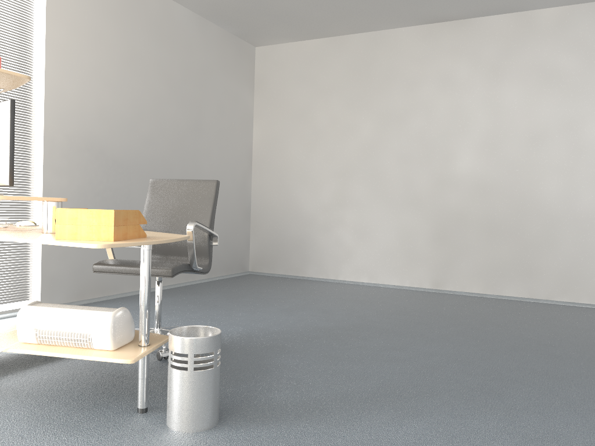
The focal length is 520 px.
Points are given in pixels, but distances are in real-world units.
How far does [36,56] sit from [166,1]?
165cm

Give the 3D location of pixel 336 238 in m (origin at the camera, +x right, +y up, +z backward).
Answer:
(0.47, -0.20, -6.29)

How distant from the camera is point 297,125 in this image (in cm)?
651

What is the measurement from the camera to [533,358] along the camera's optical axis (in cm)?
316

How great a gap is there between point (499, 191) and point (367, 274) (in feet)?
5.74

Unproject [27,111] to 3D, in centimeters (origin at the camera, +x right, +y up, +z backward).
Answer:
(-210, 86, -400)

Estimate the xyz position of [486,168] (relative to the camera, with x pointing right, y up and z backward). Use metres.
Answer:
(2.01, 0.59, -5.50)

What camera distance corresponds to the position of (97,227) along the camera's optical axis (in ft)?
6.20

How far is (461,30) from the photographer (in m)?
5.60

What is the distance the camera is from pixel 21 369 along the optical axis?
2.66 meters

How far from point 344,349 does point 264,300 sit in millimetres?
1756

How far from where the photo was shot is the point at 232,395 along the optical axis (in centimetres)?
239

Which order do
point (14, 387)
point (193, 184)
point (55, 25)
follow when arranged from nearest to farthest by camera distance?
point (14, 387) → point (193, 184) → point (55, 25)

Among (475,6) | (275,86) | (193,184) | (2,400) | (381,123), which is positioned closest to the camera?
(2,400)

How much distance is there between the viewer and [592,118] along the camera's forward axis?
505cm

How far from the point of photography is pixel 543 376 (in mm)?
2824

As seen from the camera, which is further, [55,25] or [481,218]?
[481,218]

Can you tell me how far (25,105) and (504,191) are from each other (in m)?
4.56

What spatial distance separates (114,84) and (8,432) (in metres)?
3.47

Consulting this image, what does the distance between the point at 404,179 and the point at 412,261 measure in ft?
3.06

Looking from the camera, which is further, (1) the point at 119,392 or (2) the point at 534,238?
(2) the point at 534,238

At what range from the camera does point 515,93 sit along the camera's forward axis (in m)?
5.36
